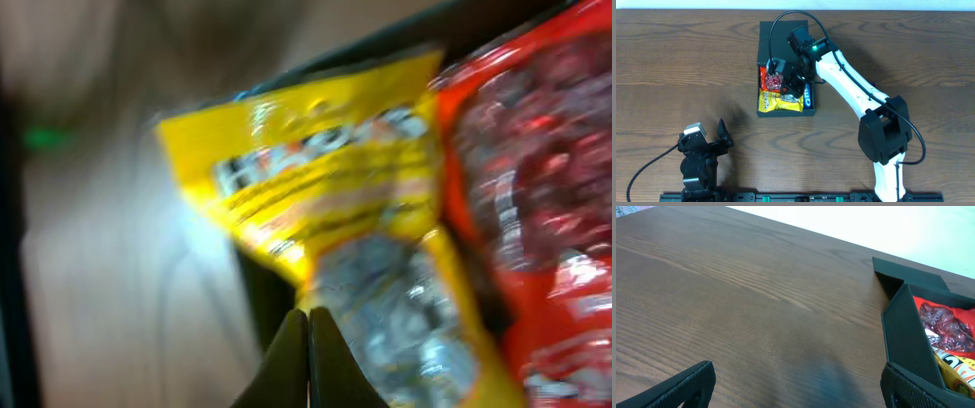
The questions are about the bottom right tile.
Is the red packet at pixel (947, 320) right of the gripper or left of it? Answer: Right for the red packet at pixel (947, 320).
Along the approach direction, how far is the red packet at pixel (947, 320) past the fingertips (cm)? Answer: About 16.7 cm.
